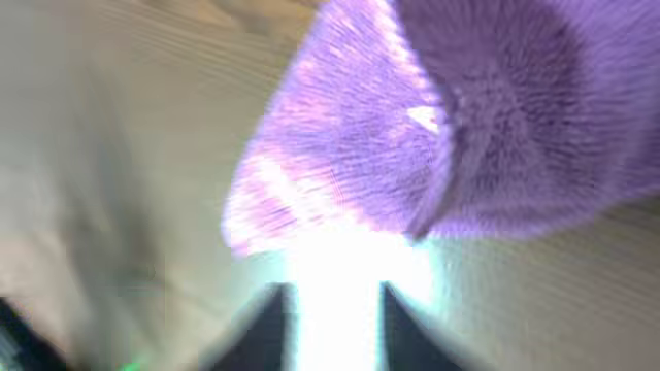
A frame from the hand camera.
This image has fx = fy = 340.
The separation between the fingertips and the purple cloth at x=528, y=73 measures 10.0 cm.
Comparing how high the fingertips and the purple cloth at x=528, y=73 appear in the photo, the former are lower.
